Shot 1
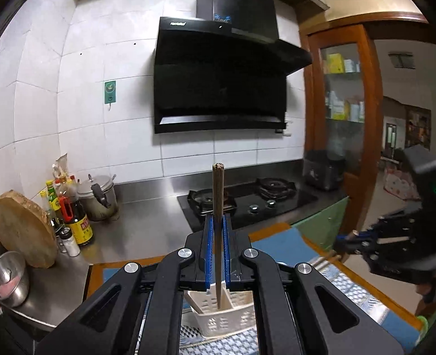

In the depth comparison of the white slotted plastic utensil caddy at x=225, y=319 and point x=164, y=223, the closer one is the white slotted plastic utensil caddy at x=225, y=319.
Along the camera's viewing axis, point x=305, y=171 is 1119 mm out.
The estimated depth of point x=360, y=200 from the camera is 950 mm.
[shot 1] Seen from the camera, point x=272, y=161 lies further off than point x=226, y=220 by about 1176 mm.
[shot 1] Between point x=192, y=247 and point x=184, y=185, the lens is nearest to point x=192, y=247.
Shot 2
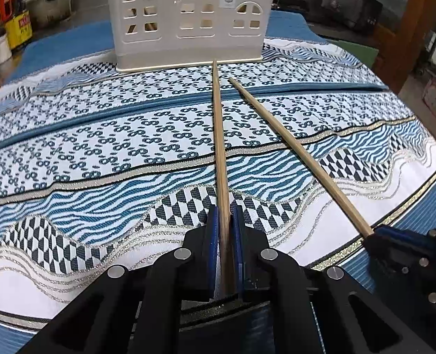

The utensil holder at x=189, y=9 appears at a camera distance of 172 mm.
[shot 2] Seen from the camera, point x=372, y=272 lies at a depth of 111 mm.
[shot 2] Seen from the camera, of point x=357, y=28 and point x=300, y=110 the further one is point x=357, y=28.
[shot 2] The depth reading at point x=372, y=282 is 108 mm.
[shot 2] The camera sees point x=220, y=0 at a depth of 169 mm.
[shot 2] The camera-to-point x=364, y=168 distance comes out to 163 mm.
